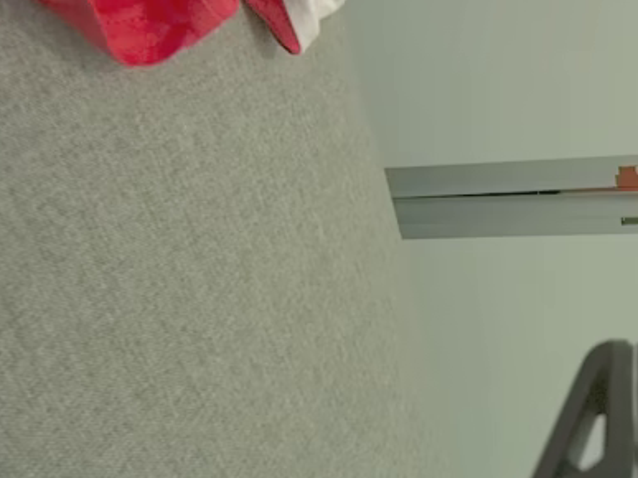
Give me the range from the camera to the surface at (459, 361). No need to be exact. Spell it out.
thirty-three inches
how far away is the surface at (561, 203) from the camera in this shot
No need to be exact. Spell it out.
twenty-nine inches
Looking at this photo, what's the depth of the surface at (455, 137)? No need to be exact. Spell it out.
twenty-nine inches
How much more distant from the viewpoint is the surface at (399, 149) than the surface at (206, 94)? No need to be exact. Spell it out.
nineteen inches
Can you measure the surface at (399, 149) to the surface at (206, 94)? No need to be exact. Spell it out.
nineteen inches
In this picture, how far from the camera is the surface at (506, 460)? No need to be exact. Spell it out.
thirty-five inches
